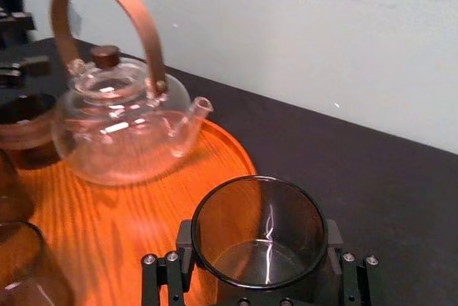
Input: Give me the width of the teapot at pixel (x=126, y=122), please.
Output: 19.0 cm
